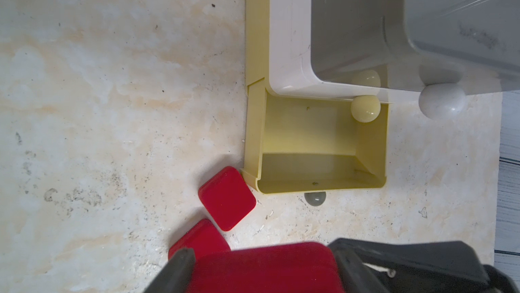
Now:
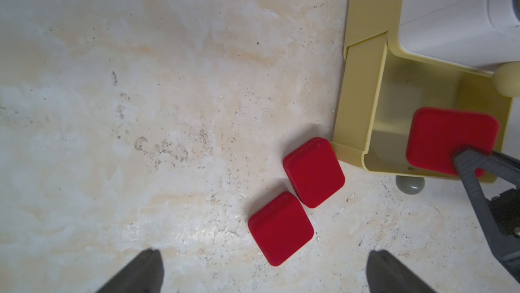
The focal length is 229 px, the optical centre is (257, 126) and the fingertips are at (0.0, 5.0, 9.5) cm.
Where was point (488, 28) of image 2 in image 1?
[309, 82]
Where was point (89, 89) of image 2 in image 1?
out of view
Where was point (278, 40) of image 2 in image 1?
[183, 86]
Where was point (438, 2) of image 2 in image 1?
[283, 60]
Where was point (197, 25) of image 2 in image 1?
[101, 82]
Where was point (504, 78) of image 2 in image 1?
[356, 109]
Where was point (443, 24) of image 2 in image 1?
[287, 77]
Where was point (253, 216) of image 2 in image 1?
[172, 246]
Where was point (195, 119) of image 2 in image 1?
[106, 165]
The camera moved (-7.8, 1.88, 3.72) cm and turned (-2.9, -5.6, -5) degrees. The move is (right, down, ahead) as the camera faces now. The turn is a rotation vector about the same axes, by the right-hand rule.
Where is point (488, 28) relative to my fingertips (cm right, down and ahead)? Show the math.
Match in image 1: (309, 82)
Lens distortion: small
Corrected for the turn = (309, 82) rotated by (2.9, 5.6, 5) degrees = (338, 74)
Shift in x = 338 − 488 = -150 px
Pixels from centre = 338 − 257 = 81 px
Depth = (focal length × move right − pixels from centre × move ahead) ÷ shift = (229 × (-7.8) − 81 × 3.72) ÷ (-150) = (-1786.2 − 301.32) ÷ (-150) = -2087.52 ÷ (-150) = 13.9 cm
Right of the camera ≈ 14.0 cm
Down from the camera ≈ -5.7 cm
From the fingertips = (right, down, depth) − fingertips = (14.0, -5.7, 13.9) − (0.0, 5.0, 9.5) = (14.0, -10.7, 4.4) cm
Is that point where the fingertips would close? no
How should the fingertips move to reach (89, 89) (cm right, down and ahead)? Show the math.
Match in image 1: out of view, so can't triangulate
Estimated depth ≈ 19.1 cm
Right of the camera ≈ -14.1 cm
Down from the camera ≈ -2.9 cm
From the fingertips = (right, down, depth) − fingertips = (-14.1, -2.9, 19.1) − (0.0, 5.0, 9.5) = (-14.1, -7.9, 9.6) cm
Is that point where the fingertips would close? no
